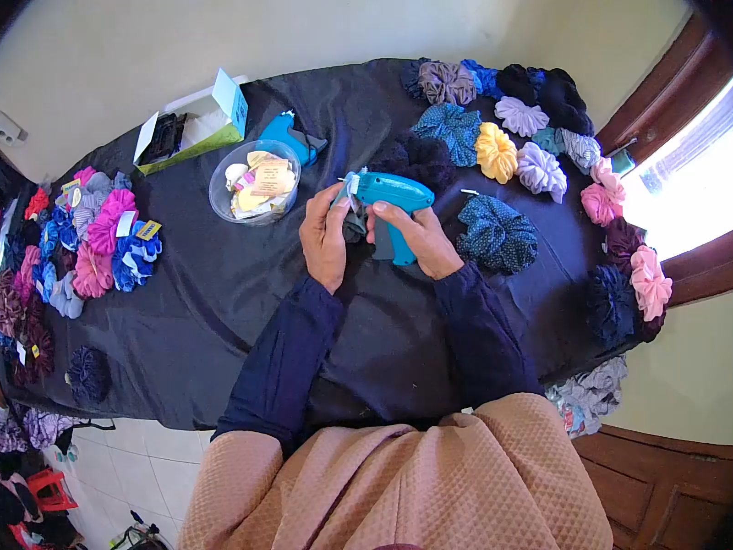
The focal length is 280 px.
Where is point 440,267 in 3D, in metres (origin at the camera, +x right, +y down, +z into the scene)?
(0.093, -0.010, 0.347)

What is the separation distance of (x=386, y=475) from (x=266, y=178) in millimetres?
433

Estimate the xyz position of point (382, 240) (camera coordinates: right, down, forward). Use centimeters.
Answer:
(2.2, -4.8, 39.4)

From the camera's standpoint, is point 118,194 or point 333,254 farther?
point 118,194

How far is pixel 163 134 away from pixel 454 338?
65.3 cm

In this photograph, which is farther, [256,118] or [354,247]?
[256,118]

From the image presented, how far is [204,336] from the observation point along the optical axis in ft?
1.23

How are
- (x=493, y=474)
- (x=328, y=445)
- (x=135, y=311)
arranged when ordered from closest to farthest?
(x=493, y=474) < (x=328, y=445) < (x=135, y=311)

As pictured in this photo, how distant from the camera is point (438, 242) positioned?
33.7 centimetres

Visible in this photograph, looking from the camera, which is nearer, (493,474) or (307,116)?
(493,474)

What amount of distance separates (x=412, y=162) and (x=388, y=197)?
121 millimetres

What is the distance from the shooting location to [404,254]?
38.2 cm

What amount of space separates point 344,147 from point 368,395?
0.40m

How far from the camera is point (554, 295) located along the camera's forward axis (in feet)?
1.32

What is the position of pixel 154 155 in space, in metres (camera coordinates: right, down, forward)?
(-0.424, -0.245, 0.410)

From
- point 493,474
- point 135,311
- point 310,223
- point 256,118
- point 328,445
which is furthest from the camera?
point 256,118

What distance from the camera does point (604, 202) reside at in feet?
1.38

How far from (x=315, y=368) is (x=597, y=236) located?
1.983ft

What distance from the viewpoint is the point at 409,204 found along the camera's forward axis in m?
0.34

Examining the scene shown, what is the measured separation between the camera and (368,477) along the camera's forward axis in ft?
0.67

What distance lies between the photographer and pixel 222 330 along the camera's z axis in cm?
37.7

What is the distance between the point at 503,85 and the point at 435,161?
33.5 centimetres

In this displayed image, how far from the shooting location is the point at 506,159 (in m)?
0.42
